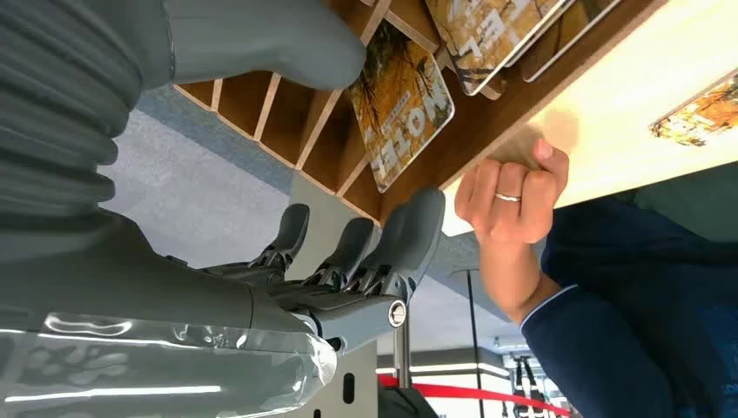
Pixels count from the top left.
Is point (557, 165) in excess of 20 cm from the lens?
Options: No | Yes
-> Yes
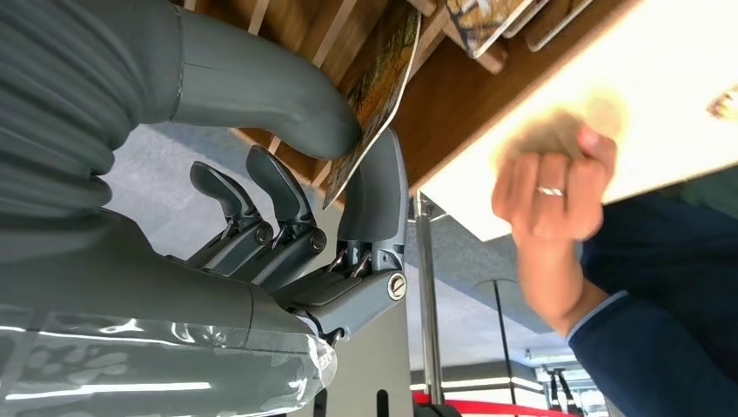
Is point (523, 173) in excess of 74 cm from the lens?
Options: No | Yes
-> No
